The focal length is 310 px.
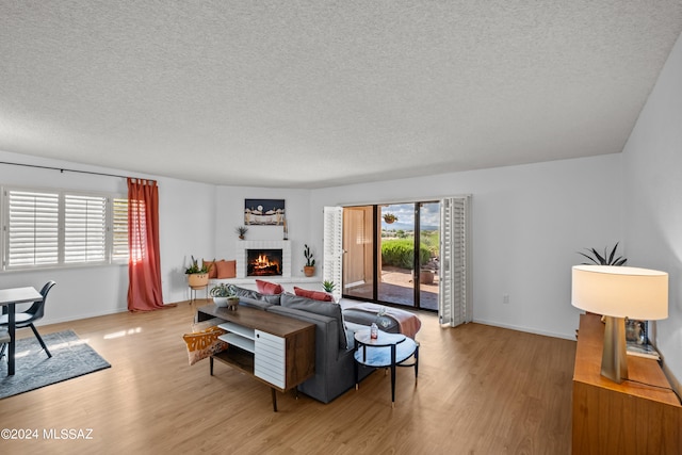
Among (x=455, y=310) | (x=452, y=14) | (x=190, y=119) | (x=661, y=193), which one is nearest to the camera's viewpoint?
(x=452, y=14)

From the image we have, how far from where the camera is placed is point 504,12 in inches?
57.0

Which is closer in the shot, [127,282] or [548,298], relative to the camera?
[548,298]

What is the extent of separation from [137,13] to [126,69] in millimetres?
679

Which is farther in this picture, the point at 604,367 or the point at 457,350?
the point at 457,350

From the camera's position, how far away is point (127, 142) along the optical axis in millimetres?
3611

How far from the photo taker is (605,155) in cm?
402

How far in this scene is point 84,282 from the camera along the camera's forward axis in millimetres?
5000

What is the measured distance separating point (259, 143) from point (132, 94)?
1390 mm

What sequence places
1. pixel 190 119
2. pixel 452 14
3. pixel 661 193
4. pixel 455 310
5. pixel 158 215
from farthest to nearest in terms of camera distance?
pixel 158 215 → pixel 455 310 → pixel 190 119 → pixel 661 193 → pixel 452 14

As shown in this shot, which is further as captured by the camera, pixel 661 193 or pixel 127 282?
pixel 127 282

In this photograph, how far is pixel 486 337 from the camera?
171 inches

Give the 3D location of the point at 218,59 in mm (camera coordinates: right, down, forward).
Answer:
(-737, -1017, 1875)

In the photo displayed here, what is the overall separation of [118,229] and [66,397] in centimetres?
334

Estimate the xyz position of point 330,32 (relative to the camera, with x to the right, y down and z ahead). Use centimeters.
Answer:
(-5, -101, 160)

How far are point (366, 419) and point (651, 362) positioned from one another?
1957mm

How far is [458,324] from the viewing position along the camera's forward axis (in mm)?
4852

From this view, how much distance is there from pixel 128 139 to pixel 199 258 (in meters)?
3.50

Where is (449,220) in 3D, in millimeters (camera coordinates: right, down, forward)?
(1686, -116, 4840)

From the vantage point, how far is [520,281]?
465 cm

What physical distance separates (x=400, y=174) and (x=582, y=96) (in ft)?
10.3

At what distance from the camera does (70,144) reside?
12.3ft

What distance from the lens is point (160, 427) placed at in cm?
234
